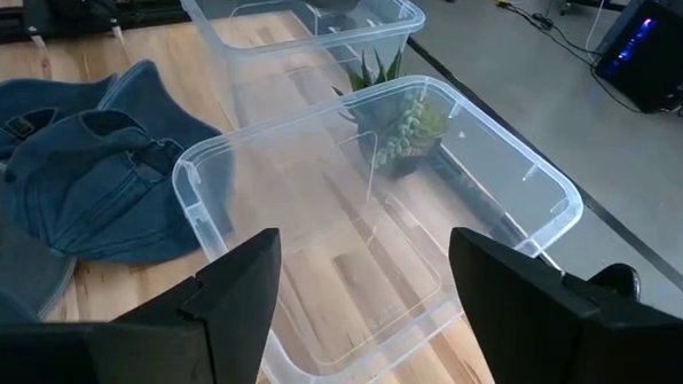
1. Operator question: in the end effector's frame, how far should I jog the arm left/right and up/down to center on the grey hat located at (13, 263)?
Left by 0.295 m; down by 0.127 m.
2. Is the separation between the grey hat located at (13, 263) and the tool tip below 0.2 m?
No.
